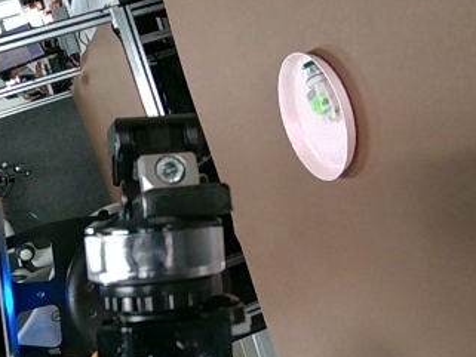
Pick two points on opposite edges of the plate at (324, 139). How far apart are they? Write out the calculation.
Real size ≈ 18.4 cm
Opposite edges: (299, 51), (335, 178)
Apparent size = sqrt((335 - 299)^2 + (178 - 51)^2) = 132 px
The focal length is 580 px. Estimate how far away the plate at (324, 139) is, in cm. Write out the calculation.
Distance = focal length * real size / apparent size = 580 * 18.4 / 132 = 80.8 cm
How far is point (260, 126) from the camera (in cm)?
105.4
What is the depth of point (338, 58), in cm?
72.9
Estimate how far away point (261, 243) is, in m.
1.296
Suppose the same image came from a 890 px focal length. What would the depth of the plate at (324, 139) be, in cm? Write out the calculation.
Distance = focal length * real size / apparent size = 890 * 18.4 / 132 = 124.1 cm
